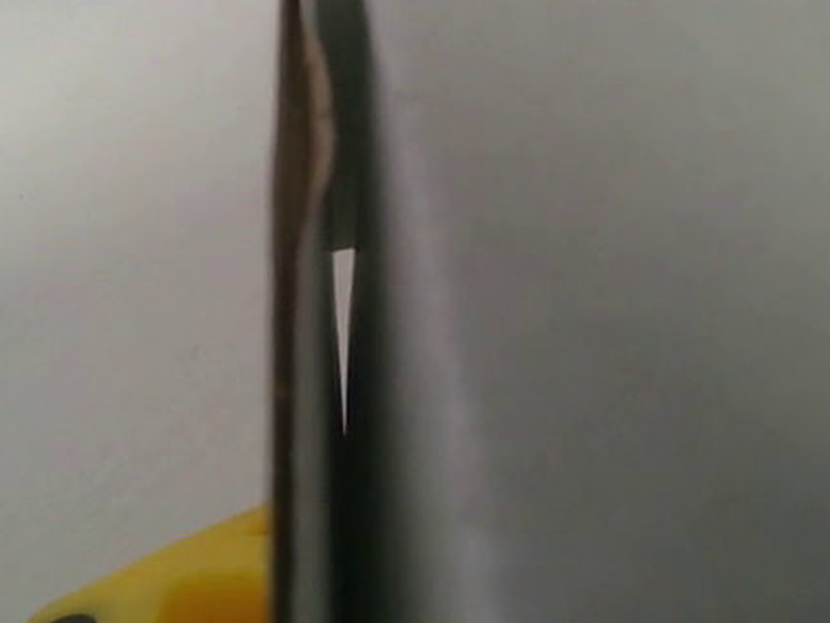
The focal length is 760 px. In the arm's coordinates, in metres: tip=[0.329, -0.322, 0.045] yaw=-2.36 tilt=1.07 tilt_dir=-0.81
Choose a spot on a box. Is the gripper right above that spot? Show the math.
Box: pixel (710, 233)
Where the gripper would land: (330, 586)
Gap right in the image: about 0.071 m
Gap up in the image: about 0.062 m
Image right, in the arm's axes = (cos(yaw), sin(yaw)) = (cos(-2.36), sin(-2.36)) = (-0.710, -0.704)
Image up, in the arm's axes = (-sin(yaw), cos(yaw)) = (0.704, -0.710)
Move = gap right * image right + gap up * image up = 0.071 * (-0.710, -0.704) + 0.062 * (0.704, -0.710) = (-0.007, -0.094) m
Goal = tip + move = (0.329, -0.322) + (-0.007, -0.094) = (0.322, -0.416) m
Distance to move = sqrt((-0.007)^2 + (-0.094)^2) = 0.094 m
Lined up (within 0.02 m)? 0.094 >= 0.02, so no
